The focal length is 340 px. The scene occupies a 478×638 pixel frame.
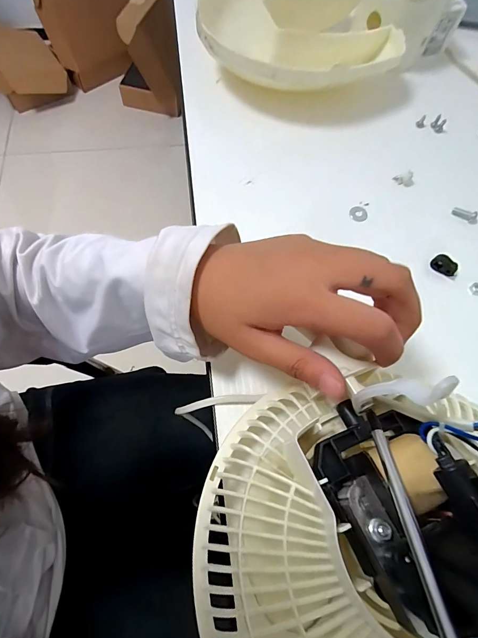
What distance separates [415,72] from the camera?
41.1cm

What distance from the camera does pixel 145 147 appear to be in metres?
1.349

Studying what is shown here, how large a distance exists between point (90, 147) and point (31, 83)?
327 millimetres

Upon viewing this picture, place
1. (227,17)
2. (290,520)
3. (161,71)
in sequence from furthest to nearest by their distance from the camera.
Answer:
(161,71) > (227,17) > (290,520)

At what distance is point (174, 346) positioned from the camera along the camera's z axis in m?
0.221

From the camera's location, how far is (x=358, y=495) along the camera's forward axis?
150mm

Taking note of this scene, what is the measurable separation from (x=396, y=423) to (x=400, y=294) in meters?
0.067

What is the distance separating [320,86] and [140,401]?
1.307ft

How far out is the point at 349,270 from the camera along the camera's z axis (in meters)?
0.177

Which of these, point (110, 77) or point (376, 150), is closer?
point (376, 150)

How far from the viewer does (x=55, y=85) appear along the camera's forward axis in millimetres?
1330

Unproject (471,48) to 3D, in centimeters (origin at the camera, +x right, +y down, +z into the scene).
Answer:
(27.4, -31.9, 43.7)

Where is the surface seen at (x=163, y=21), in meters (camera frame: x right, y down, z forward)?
(-0.252, -0.956, 1.116)

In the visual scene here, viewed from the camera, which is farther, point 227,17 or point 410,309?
point 227,17

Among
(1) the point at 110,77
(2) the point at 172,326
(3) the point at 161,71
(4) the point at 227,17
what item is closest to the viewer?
(2) the point at 172,326

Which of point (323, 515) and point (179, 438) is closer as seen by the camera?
point (323, 515)

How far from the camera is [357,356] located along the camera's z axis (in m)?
0.193

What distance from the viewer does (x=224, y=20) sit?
0.405 metres

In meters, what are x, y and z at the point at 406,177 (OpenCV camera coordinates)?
(0.153, -0.130, 0.331)

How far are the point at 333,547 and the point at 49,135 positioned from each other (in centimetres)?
159.3

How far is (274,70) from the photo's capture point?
0.313 meters

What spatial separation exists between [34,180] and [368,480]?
1.565 meters

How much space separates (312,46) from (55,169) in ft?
4.158
